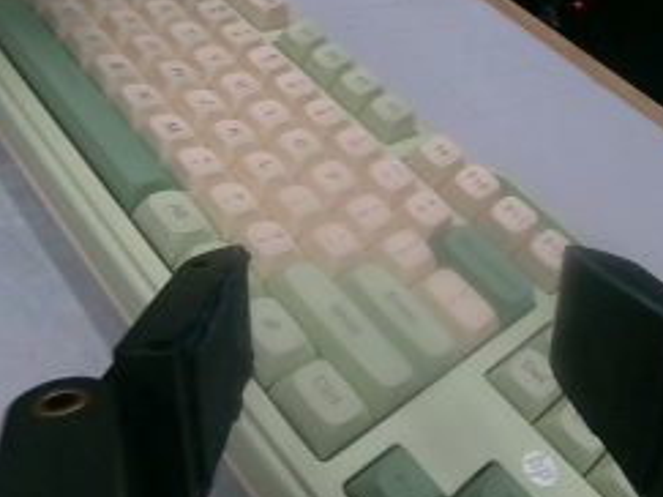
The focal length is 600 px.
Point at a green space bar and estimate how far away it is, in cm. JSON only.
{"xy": [121, 159], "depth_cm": 18.3}
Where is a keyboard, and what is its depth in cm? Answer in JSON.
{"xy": [197, 124], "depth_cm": 21.0}
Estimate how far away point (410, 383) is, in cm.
16.1
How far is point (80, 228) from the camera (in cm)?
18.0
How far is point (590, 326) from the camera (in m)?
0.093
